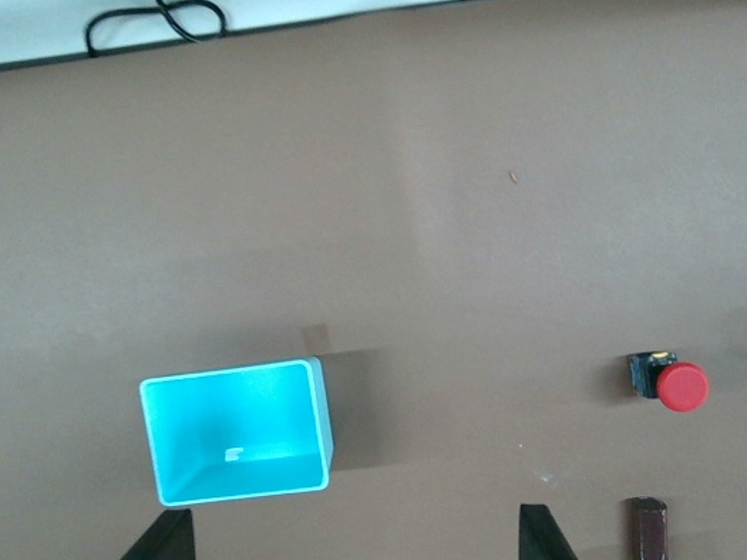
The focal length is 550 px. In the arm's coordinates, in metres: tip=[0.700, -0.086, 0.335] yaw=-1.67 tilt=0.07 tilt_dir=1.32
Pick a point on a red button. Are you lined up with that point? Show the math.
Red button: pixel (682, 387)
Spot straight below the gripper: (408, 350)
Error right in the picture ≈ 0.213 m
Error up in the picture ≈ -0.020 m
Picture right, in the arm's axes = (cos(yaw), sin(yaw)) = (cos(-1.67), sin(-1.67)) = (-0.099, -0.995)
Picture up, in the arm's axes = (-sin(yaw), cos(yaw)) = (0.995, -0.099)
Move = error right × picture right + error up × picture up = 0.213 × (-0.099, -0.995) + (-0.020) × (0.995, -0.099) = (-0.041, -0.210) m
Target = tip + move = (0.700, -0.086) + (-0.041, -0.210) = (0.659, -0.296) m
Distance to move = √((-0.041)² + (-0.210)²) = 0.214 m
Lined up (within 0.02 m)? 0.214 ≥ 0.02, so no
